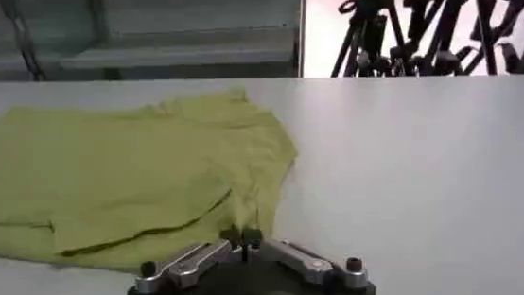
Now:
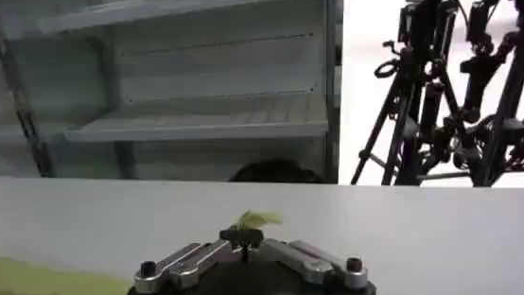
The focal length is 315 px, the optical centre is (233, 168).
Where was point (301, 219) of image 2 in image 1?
[252, 95]
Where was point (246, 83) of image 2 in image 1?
[225, 18]
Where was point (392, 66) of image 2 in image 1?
[353, 3]
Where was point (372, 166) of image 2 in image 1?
hidden
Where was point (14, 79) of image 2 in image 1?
[11, 6]
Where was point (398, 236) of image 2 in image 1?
[311, 100]
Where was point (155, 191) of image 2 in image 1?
[150, 86]
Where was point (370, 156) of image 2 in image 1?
hidden
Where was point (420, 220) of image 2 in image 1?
[328, 93]
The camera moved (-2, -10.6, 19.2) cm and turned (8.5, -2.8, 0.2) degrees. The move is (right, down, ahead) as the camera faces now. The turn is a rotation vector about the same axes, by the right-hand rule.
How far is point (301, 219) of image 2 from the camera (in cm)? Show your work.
Match in image 1: (252, 95)
Lens distortion: small
Corrected for the turn = (252, 95) rotated by (-8.5, 2.8, -0.2) degrees = (267, 143)
Parallax in y = 143 − 219 = -76 px
Pixels from centre = 143 − 168 = -25 px
Depth = (focal length × move down − pixels from centre × move ahead) / parallax = (315 × (-10.6) − (-25) × 19.2) / (-76) = (-3339 − (-480)) / (-76) = -2859 / (-76) = 37.6 cm
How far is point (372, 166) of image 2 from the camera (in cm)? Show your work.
Match in image 1: hidden, so can't triangulate
Depth by eye ≈ 127.7 cm
